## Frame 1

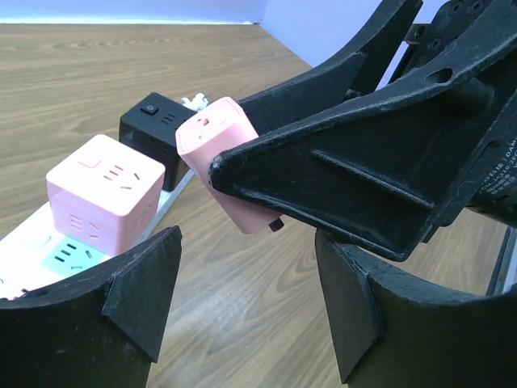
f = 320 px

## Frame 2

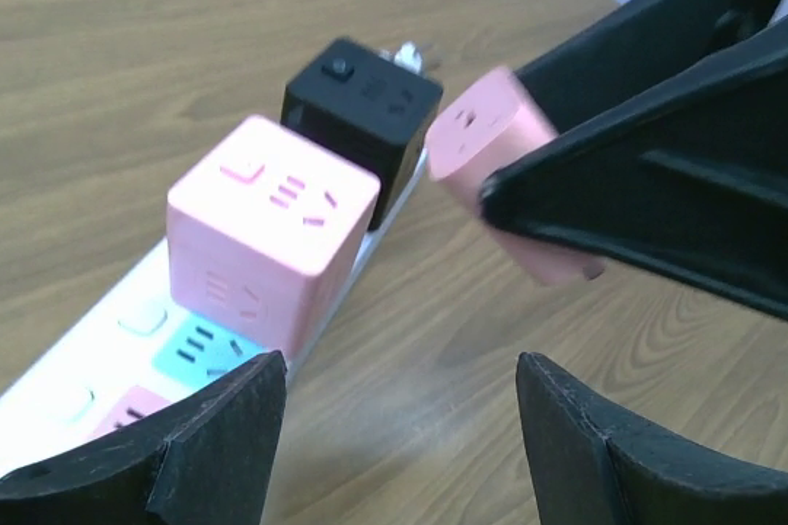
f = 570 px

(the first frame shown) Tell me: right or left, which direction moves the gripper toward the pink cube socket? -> left
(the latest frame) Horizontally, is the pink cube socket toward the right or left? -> left
